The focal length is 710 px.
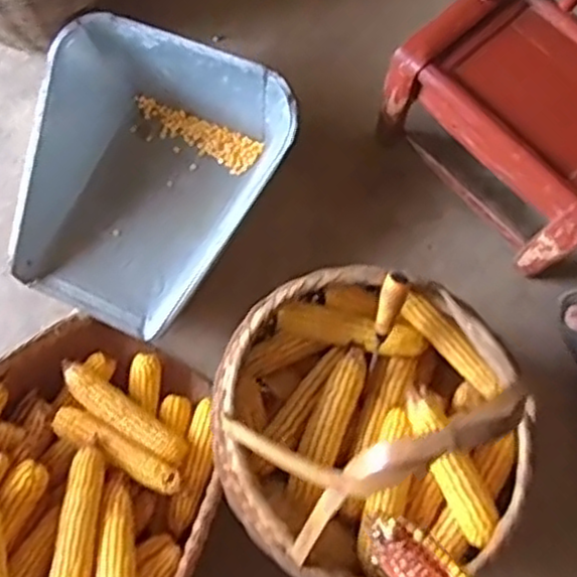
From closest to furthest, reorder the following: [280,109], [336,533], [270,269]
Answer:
1. [336,533]
2. [280,109]
3. [270,269]

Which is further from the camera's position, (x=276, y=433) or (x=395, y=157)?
(x=395, y=157)

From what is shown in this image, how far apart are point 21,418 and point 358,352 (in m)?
0.535

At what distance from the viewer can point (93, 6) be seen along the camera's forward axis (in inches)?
43.49

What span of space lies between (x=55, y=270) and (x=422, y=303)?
59.6 cm

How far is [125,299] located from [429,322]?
49.0 centimetres

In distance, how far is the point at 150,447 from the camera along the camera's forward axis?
110.3cm

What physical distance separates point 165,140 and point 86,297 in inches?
13.31

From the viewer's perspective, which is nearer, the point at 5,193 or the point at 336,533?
the point at 336,533

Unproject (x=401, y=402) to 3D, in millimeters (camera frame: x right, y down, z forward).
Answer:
(150, 144, 1031)

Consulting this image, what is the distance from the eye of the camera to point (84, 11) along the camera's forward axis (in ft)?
3.657

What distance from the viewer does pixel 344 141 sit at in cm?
126.8

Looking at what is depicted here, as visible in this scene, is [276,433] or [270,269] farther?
[270,269]

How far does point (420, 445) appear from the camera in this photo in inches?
24.62

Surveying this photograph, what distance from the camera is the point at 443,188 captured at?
51.14 inches

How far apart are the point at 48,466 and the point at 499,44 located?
914 mm

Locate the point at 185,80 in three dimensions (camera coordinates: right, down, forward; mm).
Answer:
(-183, -370, 1209)

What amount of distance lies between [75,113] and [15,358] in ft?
1.364

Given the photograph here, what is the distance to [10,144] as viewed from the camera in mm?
1291

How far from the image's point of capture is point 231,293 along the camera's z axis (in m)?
1.248

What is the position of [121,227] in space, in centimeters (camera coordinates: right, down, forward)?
(-29.5, -11.4, 124.1)

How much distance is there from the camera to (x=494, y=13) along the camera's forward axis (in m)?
1.048

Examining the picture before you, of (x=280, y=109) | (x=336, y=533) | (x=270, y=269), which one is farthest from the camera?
(x=270, y=269)
